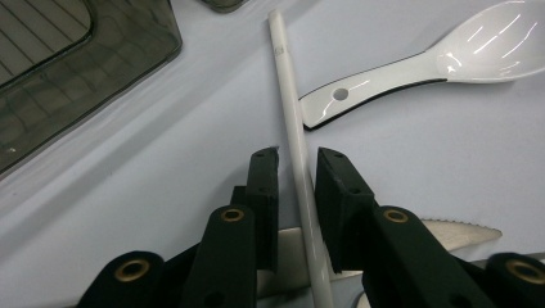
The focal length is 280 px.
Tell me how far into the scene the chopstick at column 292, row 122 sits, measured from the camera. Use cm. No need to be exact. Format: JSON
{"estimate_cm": 12}
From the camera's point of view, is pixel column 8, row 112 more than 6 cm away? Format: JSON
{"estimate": true}
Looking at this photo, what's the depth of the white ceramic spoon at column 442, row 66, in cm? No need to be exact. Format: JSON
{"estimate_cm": 13}
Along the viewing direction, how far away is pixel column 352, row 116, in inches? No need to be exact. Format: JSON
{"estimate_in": 5}
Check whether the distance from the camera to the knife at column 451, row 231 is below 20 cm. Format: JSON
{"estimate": true}
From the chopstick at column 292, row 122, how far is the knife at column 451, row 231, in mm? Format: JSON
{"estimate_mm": 74}
